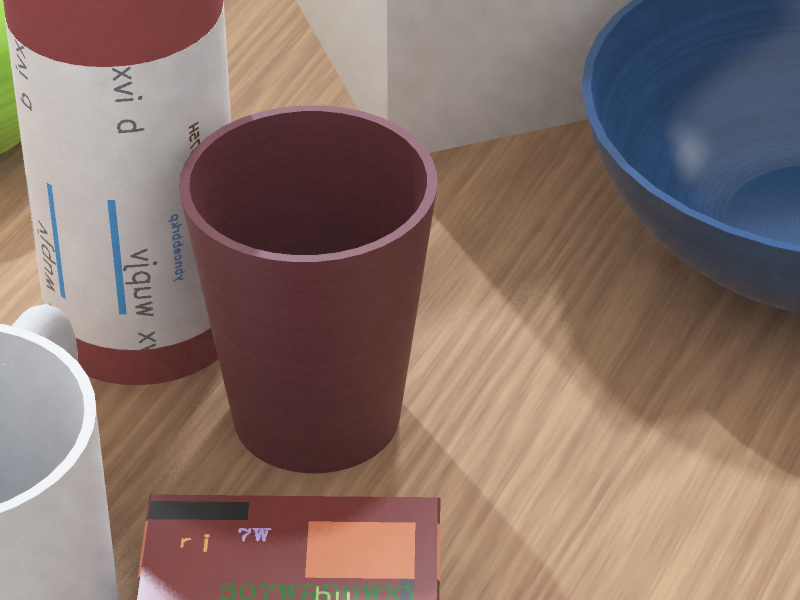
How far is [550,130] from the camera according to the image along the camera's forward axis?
855 mm

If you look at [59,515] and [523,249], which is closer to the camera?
[59,515]

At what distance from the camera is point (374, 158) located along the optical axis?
70.9 cm

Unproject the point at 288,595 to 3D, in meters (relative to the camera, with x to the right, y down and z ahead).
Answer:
(-0.031, 0.081, 0.647)

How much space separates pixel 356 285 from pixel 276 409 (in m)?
0.058

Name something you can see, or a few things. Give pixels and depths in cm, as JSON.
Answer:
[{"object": "mug", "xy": [33, 442], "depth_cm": 66.9}]

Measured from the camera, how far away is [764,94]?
33.13 inches

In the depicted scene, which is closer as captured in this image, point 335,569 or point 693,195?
point 335,569

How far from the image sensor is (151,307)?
731mm

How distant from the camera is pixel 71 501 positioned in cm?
61.0

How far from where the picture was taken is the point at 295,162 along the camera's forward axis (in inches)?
28.19

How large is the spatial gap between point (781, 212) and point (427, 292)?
0.128m

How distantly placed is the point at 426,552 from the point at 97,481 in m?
0.096

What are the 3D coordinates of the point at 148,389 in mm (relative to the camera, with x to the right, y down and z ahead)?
(-80, 28, 750)

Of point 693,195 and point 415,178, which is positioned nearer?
point 415,178

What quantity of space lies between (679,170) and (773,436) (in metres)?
0.123

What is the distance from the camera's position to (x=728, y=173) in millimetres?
826

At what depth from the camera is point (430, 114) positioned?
2.738ft
